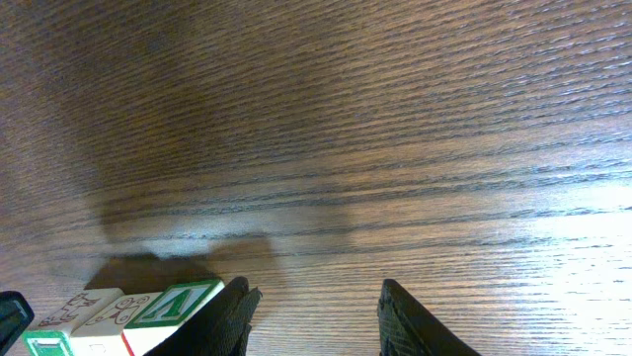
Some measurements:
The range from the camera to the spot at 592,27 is 0.08 m.
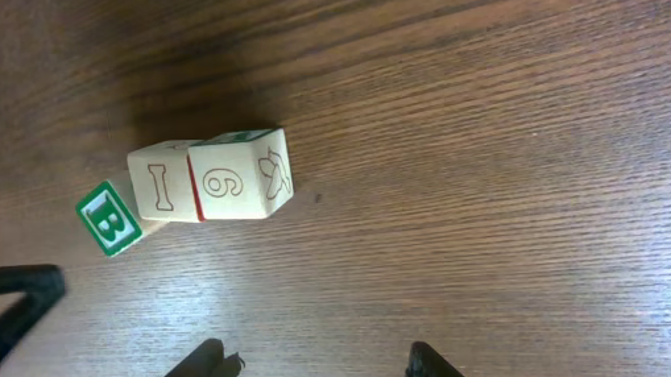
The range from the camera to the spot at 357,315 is 0.20 m.
